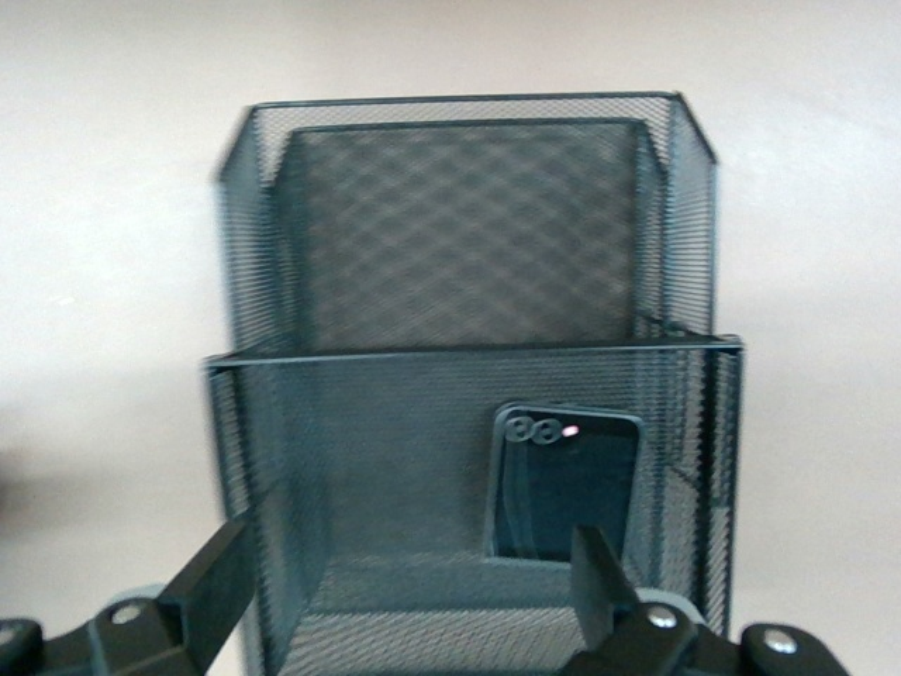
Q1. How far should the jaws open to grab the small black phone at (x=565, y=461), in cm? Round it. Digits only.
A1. 7

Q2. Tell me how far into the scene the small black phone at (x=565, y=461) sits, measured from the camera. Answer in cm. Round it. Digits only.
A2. 27

